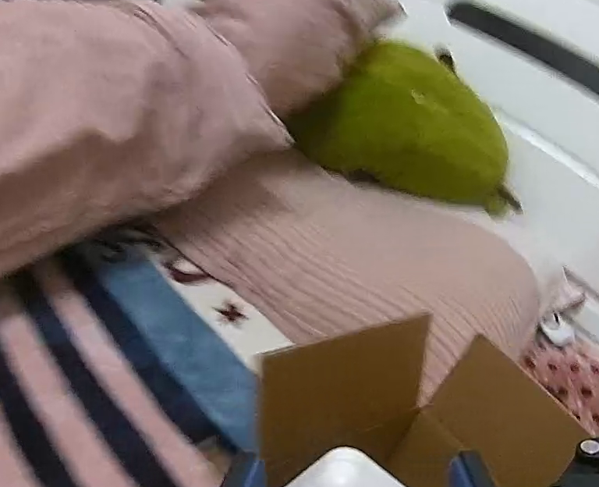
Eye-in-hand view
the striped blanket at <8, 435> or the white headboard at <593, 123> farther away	the white headboard
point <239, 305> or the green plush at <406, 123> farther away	the green plush at <406, 123>
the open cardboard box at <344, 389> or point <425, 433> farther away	point <425, 433>
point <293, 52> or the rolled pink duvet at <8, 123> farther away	point <293, 52>
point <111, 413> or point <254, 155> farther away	point <254, 155>
